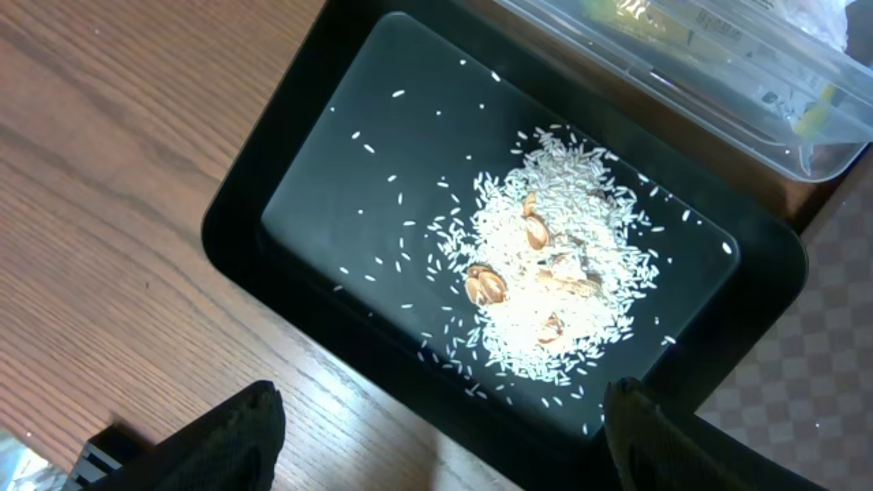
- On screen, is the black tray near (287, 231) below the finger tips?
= no
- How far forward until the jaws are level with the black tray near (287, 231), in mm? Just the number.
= 186
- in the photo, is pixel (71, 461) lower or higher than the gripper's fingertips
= lower
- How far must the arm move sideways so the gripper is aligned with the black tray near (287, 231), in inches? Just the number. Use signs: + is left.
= 3.8
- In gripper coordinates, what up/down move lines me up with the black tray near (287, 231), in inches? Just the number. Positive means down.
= 1.7
